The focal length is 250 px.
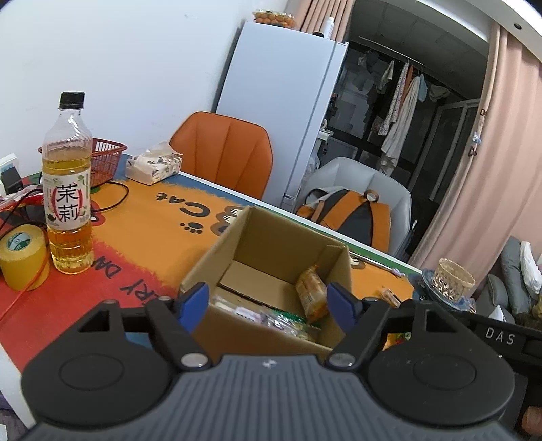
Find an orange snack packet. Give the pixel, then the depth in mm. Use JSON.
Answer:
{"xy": [311, 292], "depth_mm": 300}

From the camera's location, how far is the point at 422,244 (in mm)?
1590

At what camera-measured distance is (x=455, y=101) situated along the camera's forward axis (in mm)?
2145

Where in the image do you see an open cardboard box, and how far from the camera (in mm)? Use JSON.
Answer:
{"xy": [251, 237], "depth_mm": 371}

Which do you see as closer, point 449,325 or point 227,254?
point 449,325

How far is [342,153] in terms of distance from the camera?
3.180m

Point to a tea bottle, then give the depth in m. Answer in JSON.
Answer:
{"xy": [67, 190], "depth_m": 0.206}

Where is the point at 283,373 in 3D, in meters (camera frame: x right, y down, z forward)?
(0.004, 0.036, 0.055)

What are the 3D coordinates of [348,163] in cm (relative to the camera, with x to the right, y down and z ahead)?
(34.5, -27.0, 102.6)

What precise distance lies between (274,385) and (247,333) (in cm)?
13.6

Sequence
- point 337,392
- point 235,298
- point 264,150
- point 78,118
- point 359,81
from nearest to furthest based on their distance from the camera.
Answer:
point 337,392 < point 78,118 < point 235,298 < point 264,150 < point 359,81

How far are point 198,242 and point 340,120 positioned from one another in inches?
125.78

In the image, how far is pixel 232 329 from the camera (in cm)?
18.0

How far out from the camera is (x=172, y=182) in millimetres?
614

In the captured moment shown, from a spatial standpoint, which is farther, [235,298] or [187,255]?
[187,255]

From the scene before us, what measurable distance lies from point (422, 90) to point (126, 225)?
2955 mm

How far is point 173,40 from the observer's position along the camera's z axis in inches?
26.73

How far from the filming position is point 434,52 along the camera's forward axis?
69.52 inches

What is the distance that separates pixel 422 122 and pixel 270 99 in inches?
106.34

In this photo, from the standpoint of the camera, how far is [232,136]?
1.105m
